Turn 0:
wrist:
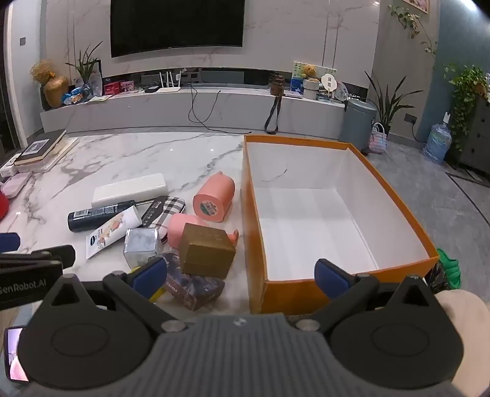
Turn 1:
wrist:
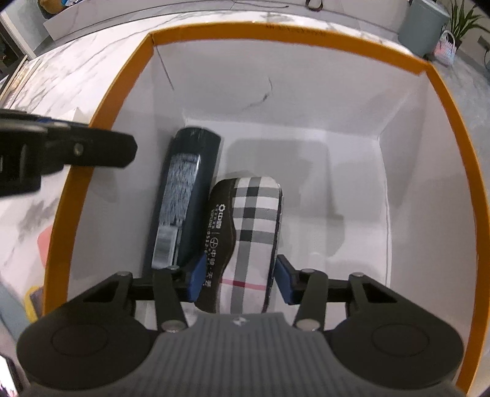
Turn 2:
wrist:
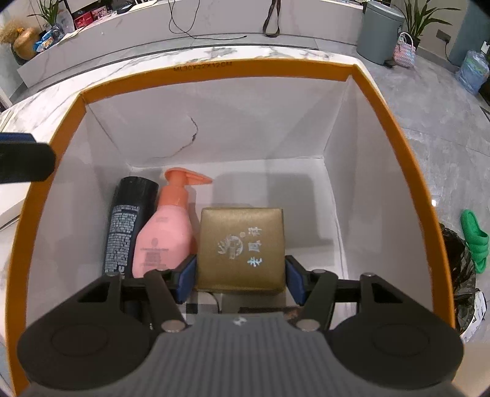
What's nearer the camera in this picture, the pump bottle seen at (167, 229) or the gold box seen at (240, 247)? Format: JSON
{"result": "gold box"}
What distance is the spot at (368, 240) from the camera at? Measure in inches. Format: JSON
{"result_in": 5.4}
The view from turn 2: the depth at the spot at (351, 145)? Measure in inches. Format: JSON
{"result_in": 6.1}
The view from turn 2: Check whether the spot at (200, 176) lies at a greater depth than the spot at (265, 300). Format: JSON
{"result": true}
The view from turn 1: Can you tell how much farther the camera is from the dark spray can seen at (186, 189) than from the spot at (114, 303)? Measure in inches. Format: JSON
{"result_in": 4.0}
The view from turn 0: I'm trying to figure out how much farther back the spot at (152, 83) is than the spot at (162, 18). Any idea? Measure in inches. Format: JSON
{"result_in": 17.7}
